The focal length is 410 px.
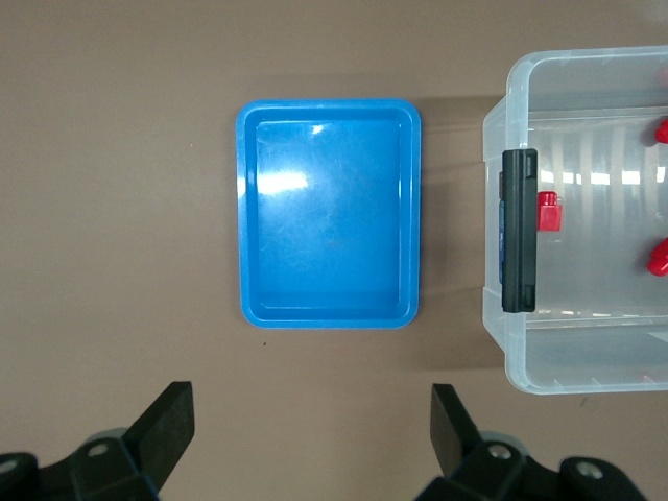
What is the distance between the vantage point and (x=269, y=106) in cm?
57.1

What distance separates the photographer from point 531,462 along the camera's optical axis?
105 millimetres

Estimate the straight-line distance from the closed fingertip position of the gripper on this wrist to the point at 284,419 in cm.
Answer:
53.3

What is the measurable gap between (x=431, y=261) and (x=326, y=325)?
188 millimetres

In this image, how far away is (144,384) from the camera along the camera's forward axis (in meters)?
0.647

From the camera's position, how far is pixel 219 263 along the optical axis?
2.048ft

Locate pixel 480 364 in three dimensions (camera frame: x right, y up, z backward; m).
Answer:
(0.227, -0.174, -0.639)

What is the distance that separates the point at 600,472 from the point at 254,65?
2.052 ft

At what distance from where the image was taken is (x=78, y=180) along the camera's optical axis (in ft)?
2.006

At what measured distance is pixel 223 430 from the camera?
0.654 metres

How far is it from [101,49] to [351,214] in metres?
0.441

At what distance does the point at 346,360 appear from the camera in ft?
2.099

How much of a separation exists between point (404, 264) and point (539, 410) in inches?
12.94

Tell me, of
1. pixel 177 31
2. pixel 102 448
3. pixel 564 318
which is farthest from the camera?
pixel 564 318

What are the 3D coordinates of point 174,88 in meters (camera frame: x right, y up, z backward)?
(-0.241, 0.247, -0.596)

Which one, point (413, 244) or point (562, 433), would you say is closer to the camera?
point (413, 244)

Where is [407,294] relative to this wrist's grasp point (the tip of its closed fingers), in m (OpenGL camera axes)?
(0.115, 0.003, -0.440)

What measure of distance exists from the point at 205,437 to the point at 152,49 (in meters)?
0.607

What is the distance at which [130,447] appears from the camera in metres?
0.114

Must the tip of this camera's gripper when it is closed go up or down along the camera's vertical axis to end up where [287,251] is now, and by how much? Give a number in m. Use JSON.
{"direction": "up", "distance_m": 0.068}

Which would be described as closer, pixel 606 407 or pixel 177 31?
pixel 177 31

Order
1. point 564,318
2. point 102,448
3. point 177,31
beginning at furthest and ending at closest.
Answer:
point 564,318, point 177,31, point 102,448

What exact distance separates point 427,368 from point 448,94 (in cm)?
42.1

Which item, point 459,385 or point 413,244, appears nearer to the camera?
point 413,244

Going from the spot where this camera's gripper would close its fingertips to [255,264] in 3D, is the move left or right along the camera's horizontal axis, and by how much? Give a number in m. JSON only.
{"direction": "left", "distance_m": 0.114}

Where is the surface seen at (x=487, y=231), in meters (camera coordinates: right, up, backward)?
(0.230, 0.036, -0.616)

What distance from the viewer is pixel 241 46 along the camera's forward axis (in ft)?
1.933
